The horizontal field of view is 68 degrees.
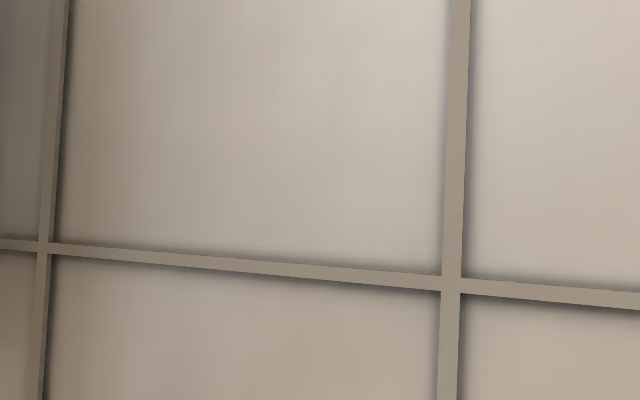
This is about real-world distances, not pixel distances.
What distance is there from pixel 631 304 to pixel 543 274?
0.131 feet

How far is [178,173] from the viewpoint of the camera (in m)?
0.329

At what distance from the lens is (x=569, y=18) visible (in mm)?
249

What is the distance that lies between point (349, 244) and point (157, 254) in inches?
5.30

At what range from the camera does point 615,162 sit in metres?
0.238

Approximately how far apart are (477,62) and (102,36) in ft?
0.903

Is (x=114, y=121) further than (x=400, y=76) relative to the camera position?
Yes

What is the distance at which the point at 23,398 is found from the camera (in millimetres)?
368

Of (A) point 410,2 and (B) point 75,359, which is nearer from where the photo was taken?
(A) point 410,2

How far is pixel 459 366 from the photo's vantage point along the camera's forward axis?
0.849ft

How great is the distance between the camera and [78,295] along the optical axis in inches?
13.96

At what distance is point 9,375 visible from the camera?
1.230 feet

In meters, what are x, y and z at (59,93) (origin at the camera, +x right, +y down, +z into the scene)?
(-0.200, -0.082, 0.362)

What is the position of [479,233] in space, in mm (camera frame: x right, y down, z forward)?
(87, 18, 259)

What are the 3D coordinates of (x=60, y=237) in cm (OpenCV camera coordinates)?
(-20.0, 2.9, 36.4)

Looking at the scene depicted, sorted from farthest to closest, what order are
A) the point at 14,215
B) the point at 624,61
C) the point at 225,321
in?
the point at 14,215, the point at 225,321, the point at 624,61

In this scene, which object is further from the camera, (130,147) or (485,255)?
(130,147)

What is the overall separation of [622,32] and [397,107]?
11.9 centimetres

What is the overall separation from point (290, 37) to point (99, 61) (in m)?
0.159

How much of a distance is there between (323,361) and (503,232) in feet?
0.425

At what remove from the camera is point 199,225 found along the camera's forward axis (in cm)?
32.1

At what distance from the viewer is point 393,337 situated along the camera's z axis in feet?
0.892

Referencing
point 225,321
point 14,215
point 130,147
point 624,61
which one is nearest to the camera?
point 624,61
